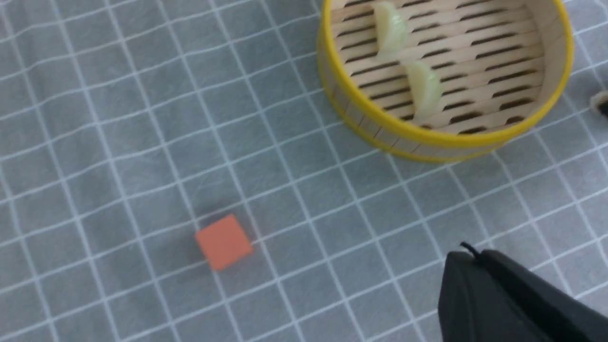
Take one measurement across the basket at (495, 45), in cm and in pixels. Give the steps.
Real span: about 21.0 cm
Opposite edges: (322, 81), (566, 81)
Span in pixels = 566 - 322 = 244 px
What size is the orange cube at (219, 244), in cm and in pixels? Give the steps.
Real span: about 3.6 cm
Opposite edges: (203, 254), (243, 232)
Span in pixels = sqrt((243 - 203)^2 + (254 - 232)^2) = 46 px
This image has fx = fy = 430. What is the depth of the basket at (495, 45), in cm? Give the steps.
Depth = focal length * real span / span in pixels = 430 * 21.0 / 244 = 37.0 cm
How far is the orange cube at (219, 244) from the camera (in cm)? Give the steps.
Depth = focal length * real span / span in pixels = 430 * 3.6 / 46 = 33.7 cm
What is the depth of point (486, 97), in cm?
39.7
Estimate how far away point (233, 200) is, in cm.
39.3
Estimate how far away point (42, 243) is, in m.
0.378
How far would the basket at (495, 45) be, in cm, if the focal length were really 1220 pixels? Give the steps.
Depth = focal length * real span / span in pixels = 1220 * 21.0 / 244 = 105.0 cm
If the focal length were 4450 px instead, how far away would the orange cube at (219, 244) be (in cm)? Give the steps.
Depth = focal length * real span / span in pixels = 4450 * 3.6 / 46 = 348.3 cm
